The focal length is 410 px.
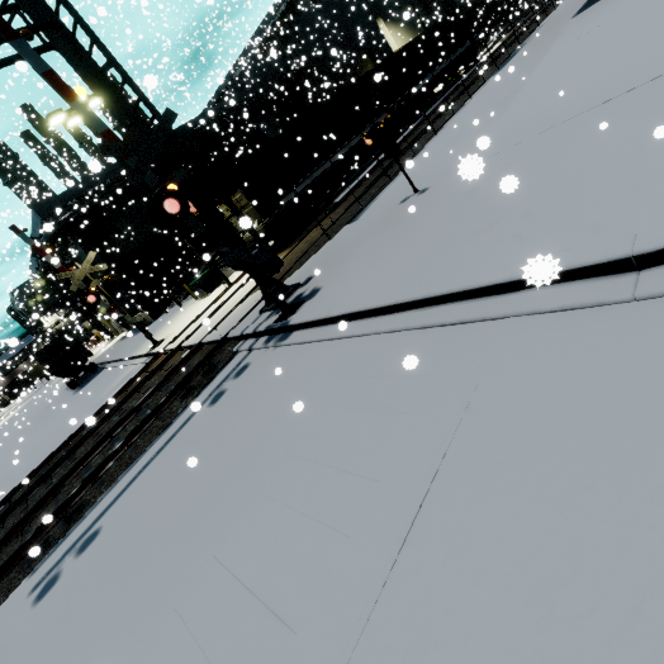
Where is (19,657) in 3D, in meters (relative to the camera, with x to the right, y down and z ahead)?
(-4.36, 4.51, 6.03)

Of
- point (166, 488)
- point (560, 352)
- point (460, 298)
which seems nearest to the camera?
point (560, 352)

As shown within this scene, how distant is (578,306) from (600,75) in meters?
8.04

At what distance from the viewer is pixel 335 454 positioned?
4906 mm

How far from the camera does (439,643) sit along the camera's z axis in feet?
8.98

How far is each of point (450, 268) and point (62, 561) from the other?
27.8 feet

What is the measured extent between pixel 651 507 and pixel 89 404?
22.7 m

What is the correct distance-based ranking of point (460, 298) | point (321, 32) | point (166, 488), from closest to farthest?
point (460, 298) → point (166, 488) → point (321, 32)

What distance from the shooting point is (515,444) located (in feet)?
11.4

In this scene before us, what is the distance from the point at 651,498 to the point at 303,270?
10599 mm

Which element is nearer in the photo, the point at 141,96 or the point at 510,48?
the point at 141,96

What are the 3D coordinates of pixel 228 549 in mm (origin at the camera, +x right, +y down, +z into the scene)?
(-1181, 2473, 4840)

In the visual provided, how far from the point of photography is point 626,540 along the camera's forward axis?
97.9 inches

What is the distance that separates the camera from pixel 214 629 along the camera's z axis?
4.06m

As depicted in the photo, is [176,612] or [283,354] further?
[283,354]

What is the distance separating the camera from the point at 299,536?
4.26 meters

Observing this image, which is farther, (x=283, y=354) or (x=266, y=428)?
(x=283, y=354)

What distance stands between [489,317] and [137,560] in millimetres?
5861

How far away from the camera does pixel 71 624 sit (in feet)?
19.0

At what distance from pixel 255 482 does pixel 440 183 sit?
840 centimetres

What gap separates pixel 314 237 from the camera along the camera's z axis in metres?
15.2

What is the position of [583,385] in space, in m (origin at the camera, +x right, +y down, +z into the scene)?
(2.13, 0.45, 3.46)

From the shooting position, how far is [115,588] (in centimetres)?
576
